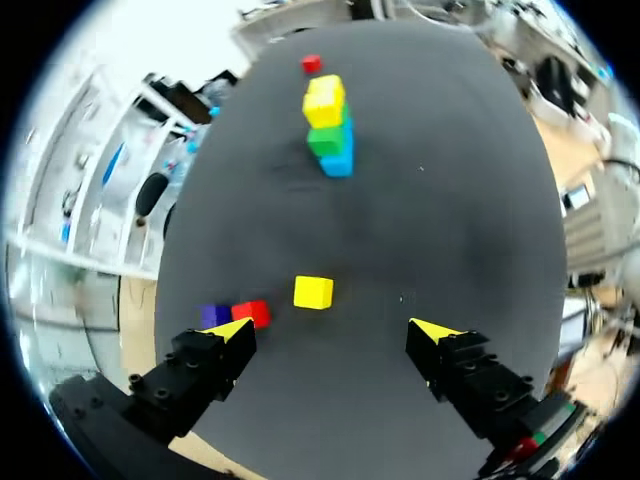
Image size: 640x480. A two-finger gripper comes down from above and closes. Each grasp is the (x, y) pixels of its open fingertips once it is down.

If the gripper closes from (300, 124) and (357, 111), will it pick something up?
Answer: Yes

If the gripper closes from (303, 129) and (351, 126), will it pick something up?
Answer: Yes

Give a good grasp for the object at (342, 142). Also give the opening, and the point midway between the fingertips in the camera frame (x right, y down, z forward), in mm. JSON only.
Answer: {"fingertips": [[305, 121], [352, 114]], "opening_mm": 56, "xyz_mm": [-2, -142, 206]}

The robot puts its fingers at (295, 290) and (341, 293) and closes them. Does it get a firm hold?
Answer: Yes

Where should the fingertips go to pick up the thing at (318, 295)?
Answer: [[307, 257], [328, 327]]

